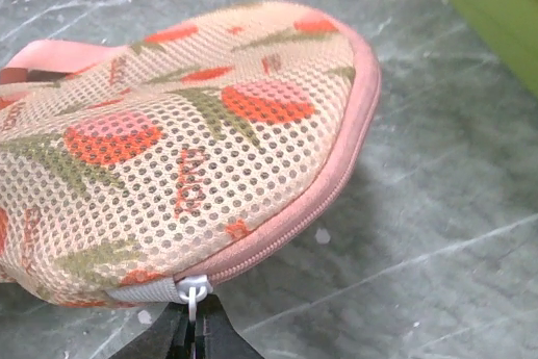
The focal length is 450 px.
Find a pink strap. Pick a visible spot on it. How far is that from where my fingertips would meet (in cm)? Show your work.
Where the fingertips would meet: at (197, 304), depth ≈ 14.9 cm
Pink strap: at (58, 56), depth ≈ 29.5 cm
Ahead = object depth − fingertip depth = 29.5 − 14.9 = 14.6 cm
Right of the fingertips ≈ -9.7 cm
Down from the fingertips ≈ -14.4 cm
Straight-line distance = √(ahead² + right² + down²) = √(14.6² + (-9.7)² + (-14.4)²) = 22.7 cm
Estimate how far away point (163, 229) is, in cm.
11.7
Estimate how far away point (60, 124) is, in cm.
13.8
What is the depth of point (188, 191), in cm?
11.9
